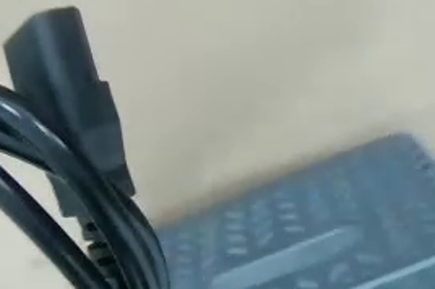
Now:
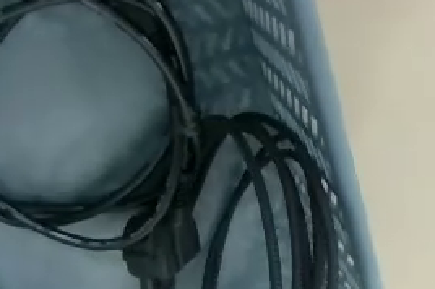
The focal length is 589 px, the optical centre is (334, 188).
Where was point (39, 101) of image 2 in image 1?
hidden
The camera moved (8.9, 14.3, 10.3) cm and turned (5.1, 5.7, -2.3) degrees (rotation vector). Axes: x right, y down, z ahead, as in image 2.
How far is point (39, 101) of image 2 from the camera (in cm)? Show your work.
In image 1: hidden, so can't triangulate
Depth by eye: about 29.5 cm
